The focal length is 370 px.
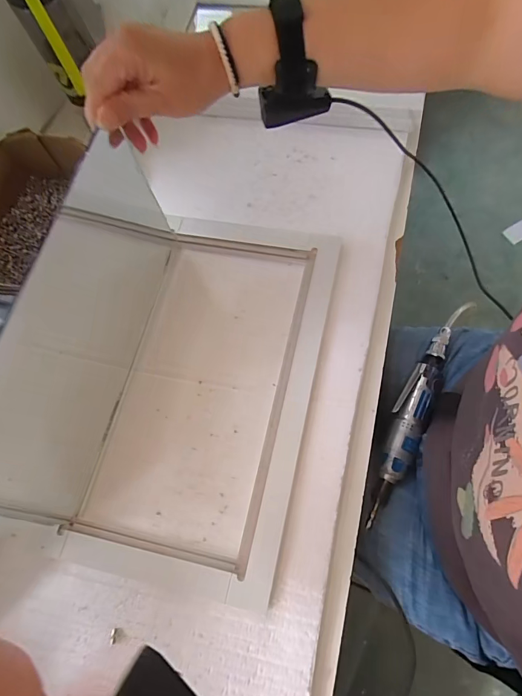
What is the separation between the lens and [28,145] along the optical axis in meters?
0.59

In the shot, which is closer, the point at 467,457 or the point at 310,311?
the point at 467,457

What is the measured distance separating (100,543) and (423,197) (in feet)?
5.02

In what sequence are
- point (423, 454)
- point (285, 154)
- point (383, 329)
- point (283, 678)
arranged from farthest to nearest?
point (285, 154), point (383, 329), point (423, 454), point (283, 678)

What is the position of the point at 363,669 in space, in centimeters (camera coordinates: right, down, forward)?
(29.1, 90.6, 97.0)

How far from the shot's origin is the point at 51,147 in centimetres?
59.3

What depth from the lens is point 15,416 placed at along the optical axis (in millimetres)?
460

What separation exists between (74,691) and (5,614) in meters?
0.10

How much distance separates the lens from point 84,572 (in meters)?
0.38

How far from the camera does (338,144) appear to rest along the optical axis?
562 millimetres

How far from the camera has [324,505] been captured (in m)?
0.37

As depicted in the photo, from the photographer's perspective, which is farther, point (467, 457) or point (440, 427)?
point (440, 427)

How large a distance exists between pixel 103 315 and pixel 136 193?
0.549 feet

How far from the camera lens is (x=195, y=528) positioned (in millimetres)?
383

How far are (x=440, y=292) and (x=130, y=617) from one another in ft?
4.40

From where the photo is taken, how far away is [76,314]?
49.2 cm

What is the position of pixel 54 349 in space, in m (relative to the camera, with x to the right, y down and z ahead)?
(-0.249, 0.005, 0.481)

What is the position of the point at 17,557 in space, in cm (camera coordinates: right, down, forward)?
(-24.4, 21.4, 39.2)

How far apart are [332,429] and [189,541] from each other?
187 mm

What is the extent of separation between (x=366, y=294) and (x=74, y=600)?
1.504 feet

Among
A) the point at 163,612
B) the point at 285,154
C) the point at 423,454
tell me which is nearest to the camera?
the point at 163,612

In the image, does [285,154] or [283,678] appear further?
[285,154]

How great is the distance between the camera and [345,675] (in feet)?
3.18
